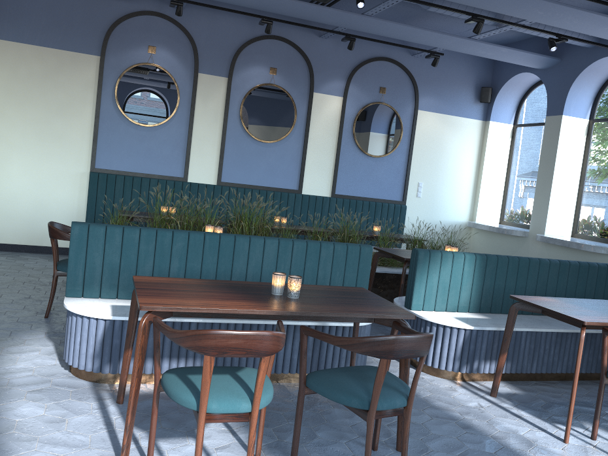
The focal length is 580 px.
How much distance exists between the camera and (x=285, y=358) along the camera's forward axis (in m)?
3.95

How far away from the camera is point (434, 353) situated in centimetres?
449

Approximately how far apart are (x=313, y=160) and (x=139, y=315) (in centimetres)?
551

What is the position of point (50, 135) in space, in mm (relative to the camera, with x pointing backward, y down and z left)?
(-7549, -1210, 3322)

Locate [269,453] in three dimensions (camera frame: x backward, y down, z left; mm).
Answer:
(-2982, 1156, 176)

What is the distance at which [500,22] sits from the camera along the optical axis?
6.70 m

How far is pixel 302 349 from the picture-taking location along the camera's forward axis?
280 centimetres

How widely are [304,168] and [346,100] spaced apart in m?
1.21

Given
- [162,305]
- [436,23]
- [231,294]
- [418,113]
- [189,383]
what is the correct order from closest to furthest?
1. [189,383]
2. [162,305]
3. [231,294]
4. [436,23]
5. [418,113]

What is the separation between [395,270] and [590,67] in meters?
3.94

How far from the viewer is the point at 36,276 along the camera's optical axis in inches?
249

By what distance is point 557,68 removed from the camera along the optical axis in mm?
8192

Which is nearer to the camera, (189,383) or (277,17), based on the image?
(189,383)

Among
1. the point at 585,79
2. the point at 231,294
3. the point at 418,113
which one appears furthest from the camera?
the point at 418,113

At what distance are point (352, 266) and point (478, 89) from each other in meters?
6.21

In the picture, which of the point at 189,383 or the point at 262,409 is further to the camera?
the point at 262,409

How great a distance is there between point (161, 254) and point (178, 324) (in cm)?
56

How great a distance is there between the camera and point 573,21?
6174 mm

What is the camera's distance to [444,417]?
147 inches

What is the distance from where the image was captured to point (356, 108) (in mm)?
8886

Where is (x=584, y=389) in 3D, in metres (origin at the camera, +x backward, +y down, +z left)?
(-4.67, 1.29, -2.24)

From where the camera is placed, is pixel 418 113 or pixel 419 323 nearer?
pixel 419 323

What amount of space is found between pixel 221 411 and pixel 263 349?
322mm
